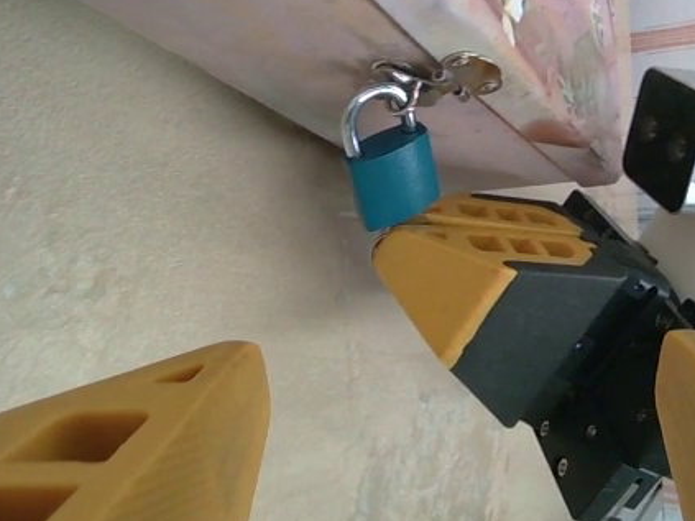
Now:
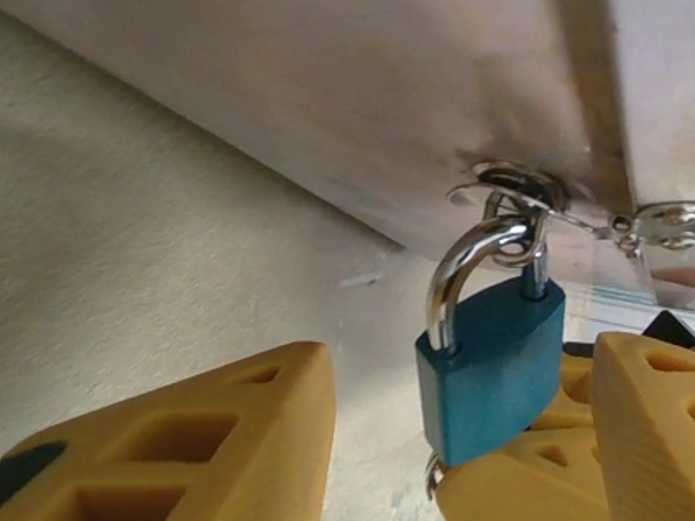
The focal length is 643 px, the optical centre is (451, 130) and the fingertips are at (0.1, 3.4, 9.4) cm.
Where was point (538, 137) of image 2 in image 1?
[378, 35]
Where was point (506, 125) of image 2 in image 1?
[362, 33]
